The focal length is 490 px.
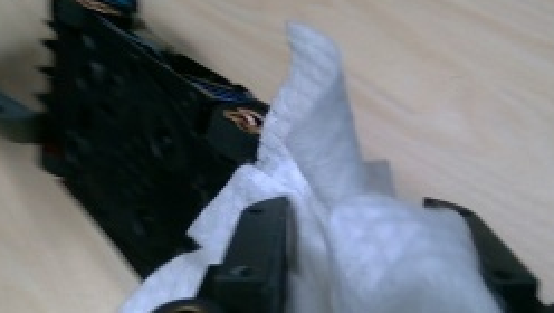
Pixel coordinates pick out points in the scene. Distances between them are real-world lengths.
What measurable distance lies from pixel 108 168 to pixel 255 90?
0.255ft

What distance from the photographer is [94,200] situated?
0.176 meters

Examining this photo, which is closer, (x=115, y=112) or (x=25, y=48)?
(x=115, y=112)

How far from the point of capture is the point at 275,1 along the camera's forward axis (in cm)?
26.0

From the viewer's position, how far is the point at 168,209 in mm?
151

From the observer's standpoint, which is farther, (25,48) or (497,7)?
(25,48)

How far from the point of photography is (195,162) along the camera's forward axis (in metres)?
0.139

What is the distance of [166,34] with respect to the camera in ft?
0.882

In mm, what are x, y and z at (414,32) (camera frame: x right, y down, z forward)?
(61, -54, 215)

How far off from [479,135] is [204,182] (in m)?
0.100

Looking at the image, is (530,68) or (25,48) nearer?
(530,68)

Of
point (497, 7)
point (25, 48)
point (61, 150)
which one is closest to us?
point (61, 150)

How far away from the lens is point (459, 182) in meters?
0.162

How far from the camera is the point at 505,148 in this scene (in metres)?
0.165

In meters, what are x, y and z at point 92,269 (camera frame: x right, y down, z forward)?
(-0.069, 0.043, 0.183)

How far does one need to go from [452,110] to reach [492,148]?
23 mm

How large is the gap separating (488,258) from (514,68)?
134mm

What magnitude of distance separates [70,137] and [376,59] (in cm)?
12.6

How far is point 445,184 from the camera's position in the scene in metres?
0.163

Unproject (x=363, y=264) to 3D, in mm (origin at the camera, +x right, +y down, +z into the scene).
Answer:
(15, 18, 80)

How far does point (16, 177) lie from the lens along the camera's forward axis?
228mm

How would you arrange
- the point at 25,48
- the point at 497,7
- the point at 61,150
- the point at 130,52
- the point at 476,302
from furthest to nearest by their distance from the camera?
the point at 25,48
the point at 497,7
the point at 61,150
the point at 130,52
the point at 476,302
